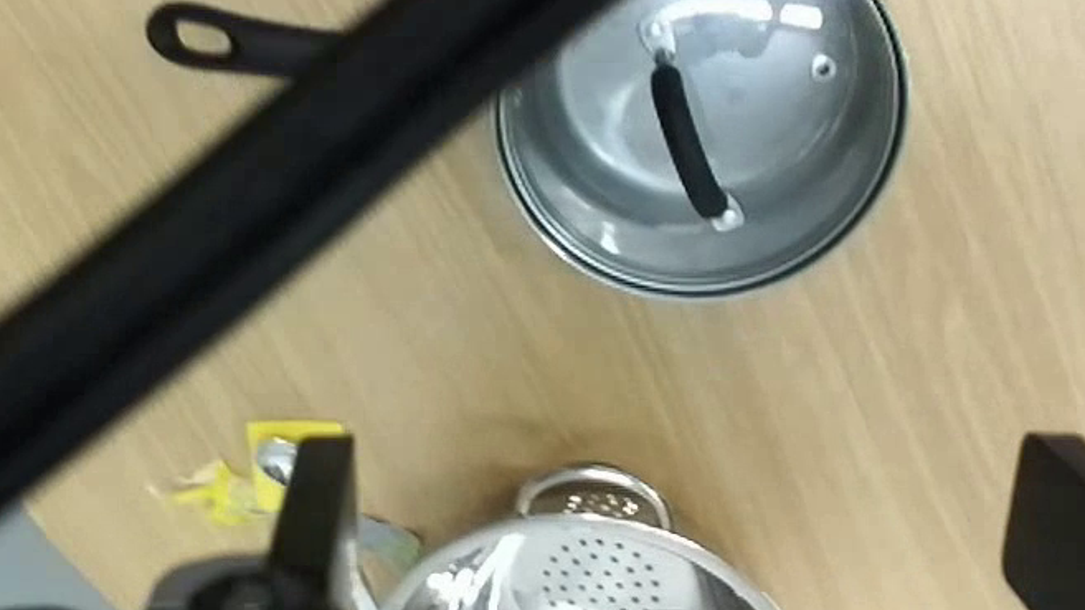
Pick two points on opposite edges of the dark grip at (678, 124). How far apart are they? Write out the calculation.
Physical size ~ 6.6 cm
Opposite edges: (656, 65), (715, 219)
Apparent size = sqrt((715 - 656)**2 + (219 - 65)**2) = 165 px
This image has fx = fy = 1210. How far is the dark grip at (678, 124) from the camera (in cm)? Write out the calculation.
Depth = focal length * physical size / apparent size = 1210 * 6.6 / 165 = 48.4 cm
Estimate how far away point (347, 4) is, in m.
0.626
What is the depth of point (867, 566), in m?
0.723
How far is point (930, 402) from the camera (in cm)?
66.7
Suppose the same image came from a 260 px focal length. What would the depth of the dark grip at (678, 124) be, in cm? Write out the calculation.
Depth = focal length * physical size / apparent size = 260 * 6.6 / 165 = 10.4 cm
